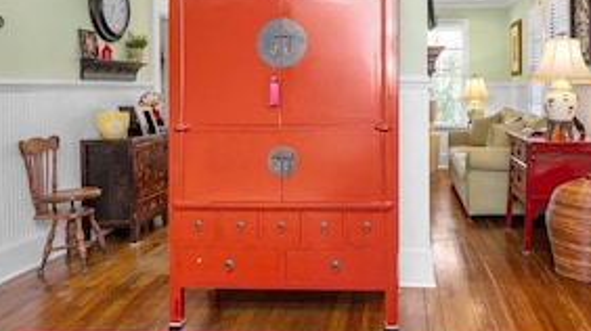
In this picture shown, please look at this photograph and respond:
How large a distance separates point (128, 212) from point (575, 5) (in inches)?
157

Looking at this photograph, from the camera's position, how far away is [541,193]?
3743 mm

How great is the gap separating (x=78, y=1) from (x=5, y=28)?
31.4 inches

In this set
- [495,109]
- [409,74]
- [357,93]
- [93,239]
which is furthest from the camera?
[495,109]

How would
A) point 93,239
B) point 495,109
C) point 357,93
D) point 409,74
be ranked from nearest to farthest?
point 357,93 → point 409,74 → point 93,239 → point 495,109

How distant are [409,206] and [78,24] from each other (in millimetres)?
2983

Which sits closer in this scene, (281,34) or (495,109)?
(281,34)

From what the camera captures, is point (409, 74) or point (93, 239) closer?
point (409, 74)

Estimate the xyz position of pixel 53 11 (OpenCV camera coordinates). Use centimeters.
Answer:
(-171, -114, 426)

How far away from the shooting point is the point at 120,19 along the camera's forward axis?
5098mm

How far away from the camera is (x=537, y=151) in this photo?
3.69 meters

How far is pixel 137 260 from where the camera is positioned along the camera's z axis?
4194mm

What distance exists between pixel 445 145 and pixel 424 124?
4.83m

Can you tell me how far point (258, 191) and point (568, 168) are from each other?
2243 mm

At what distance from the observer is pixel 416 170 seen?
3.22 m

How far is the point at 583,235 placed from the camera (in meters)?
3.25

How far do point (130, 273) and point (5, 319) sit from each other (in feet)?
2.50

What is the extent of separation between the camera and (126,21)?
17.1 feet

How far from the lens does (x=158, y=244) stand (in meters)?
4.56

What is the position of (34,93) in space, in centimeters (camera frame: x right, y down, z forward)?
(-175, -53, 415)

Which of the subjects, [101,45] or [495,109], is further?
[495,109]

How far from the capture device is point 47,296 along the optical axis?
3641 mm

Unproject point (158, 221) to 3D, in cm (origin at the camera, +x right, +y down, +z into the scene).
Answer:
(-112, 44, 514)
